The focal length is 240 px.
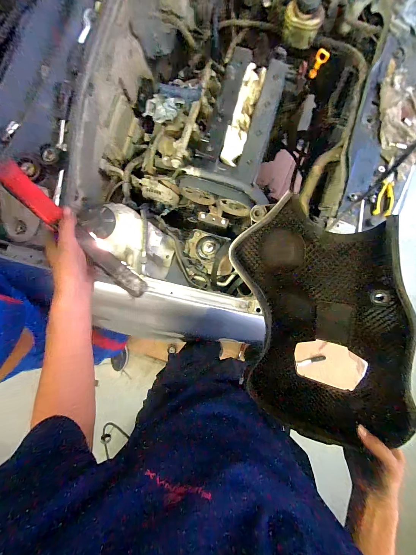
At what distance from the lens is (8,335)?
47.7cm

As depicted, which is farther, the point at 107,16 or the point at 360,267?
the point at 107,16

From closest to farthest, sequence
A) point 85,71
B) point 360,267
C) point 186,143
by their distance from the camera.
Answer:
point 360,267, point 85,71, point 186,143

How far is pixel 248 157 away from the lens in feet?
2.286

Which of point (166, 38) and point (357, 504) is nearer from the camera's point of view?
point (357, 504)

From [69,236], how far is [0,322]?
0.241m

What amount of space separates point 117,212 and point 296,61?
0.814 metres

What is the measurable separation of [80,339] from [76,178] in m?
0.442

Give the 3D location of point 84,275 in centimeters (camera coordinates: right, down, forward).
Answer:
(-20.7, -0.4, 40.2)

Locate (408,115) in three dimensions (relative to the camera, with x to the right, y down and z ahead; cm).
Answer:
(62.3, -50.2, 74.4)

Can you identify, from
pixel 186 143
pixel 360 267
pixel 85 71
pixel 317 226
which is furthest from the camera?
pixel 317 226

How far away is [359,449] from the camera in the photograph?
1.306 ft

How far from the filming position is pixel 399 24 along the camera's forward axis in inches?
29.82

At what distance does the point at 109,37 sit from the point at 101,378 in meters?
1.573

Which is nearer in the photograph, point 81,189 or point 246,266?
point 246,266

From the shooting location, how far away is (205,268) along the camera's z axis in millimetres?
835

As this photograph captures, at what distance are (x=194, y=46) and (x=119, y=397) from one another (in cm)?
180.9

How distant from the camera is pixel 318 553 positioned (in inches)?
14.87

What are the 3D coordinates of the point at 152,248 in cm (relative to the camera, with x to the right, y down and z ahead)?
(-17.0, -9.0, 72.9)

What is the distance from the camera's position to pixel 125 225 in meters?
0.651

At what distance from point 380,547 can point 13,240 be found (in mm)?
920

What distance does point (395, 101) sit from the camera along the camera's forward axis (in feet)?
2.385

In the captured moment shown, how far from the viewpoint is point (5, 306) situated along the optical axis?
1.511 feet
